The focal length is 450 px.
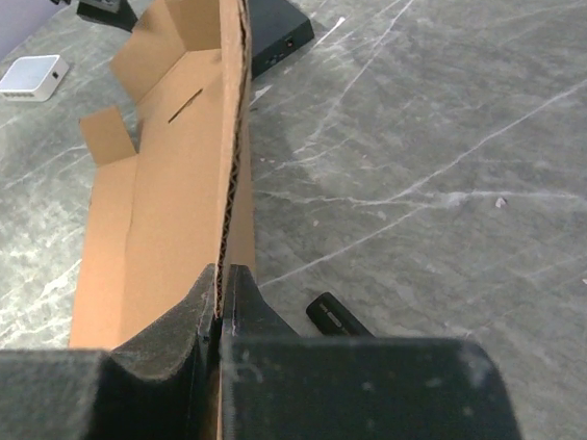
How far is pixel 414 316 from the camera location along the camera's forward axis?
0.329m

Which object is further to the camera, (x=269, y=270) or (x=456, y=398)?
(x=269, y=270)

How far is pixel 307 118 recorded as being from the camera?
0.450m

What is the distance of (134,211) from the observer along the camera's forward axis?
1.452ft

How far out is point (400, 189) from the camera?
1.253 feet

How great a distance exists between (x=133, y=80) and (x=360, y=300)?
35.9 cm

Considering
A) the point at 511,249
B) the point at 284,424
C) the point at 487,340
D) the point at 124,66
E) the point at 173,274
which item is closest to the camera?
the point at 284,424

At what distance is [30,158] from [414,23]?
1.607 ft

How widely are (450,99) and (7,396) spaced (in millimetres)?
429

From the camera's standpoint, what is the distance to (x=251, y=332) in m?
0.086

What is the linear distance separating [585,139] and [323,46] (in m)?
0.263

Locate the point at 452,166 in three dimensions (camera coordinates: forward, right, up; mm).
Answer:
(378, 126, 43)

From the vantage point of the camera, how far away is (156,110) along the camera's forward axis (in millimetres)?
484

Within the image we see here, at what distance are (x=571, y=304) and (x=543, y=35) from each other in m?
0.243

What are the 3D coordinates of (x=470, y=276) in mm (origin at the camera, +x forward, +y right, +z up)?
(332, 124, -40)

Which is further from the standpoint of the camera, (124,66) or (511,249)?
(124,66)

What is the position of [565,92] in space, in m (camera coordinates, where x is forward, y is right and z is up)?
(0.382, 0.215, 0.102)

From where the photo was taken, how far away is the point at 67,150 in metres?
0.544

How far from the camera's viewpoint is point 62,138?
1.828 feet

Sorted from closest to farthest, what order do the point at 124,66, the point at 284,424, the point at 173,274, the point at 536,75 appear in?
the point at 284,424
the point at 173,274
the point at 536,75
the point at 124,66

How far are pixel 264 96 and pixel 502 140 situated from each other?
0.234 meters

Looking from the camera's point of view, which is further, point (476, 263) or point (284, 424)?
point (476, 263)

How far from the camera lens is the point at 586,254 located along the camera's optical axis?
31.9 centimetres
